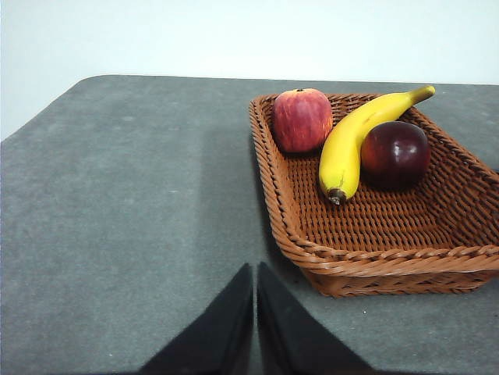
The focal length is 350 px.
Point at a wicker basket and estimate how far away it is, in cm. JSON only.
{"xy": [425, 238], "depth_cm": 30.4}
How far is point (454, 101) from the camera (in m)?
0.641
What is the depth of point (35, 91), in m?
0.705
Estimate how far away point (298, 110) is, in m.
0.378
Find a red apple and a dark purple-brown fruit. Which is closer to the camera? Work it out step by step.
Red apple: at (302, 116), depth ≈ 37.7 cm
Dark purple-brown fruit: at (395, 148), depth ≈ 33.1 cm
Depths: 33.1 < 37.7
Closer to the camera: dark purple-brown fruit
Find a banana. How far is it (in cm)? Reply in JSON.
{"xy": [340, 155], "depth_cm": 34.3}
